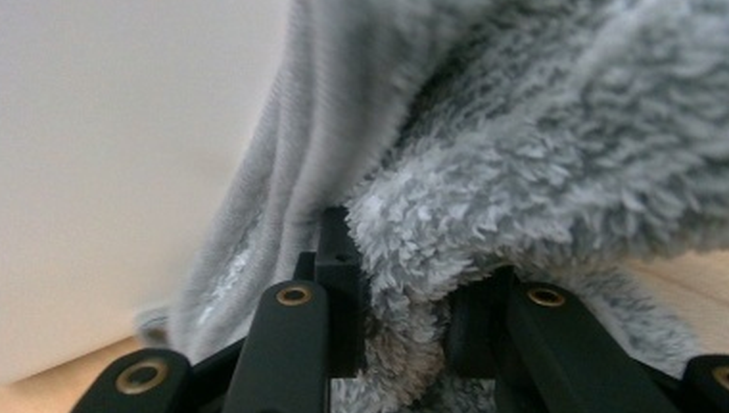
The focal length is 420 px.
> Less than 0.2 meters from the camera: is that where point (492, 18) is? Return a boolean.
True
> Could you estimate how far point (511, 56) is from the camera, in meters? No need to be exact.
0.06 meters.
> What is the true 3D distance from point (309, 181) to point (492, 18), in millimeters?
44 millimeters.
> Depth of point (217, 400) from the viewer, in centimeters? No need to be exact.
6 centimeters.
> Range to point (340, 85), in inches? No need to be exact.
3 inches.
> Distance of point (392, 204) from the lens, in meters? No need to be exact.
0.08 meters.
